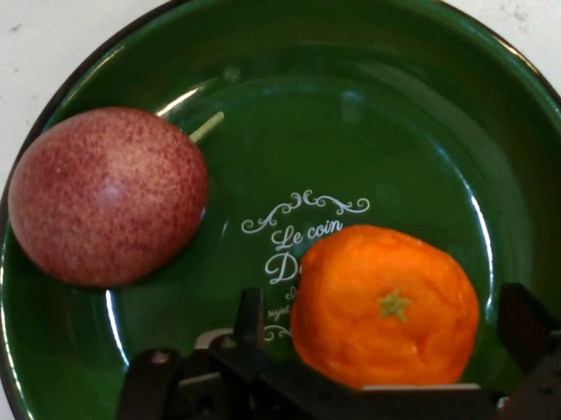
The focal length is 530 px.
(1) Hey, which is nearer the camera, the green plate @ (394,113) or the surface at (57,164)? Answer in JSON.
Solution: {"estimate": "surface at (57,164)"}
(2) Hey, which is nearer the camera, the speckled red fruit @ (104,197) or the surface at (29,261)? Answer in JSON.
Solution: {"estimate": "speckled red fruit @ (104,197)"}
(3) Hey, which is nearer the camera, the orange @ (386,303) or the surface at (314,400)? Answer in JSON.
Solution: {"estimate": "surface at (314,400)"}
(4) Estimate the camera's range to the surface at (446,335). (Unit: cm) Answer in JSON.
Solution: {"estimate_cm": 16.8}
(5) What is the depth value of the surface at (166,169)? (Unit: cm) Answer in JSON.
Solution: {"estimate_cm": 17.2}
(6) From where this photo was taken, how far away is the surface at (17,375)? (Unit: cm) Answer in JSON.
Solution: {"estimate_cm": 18.6}
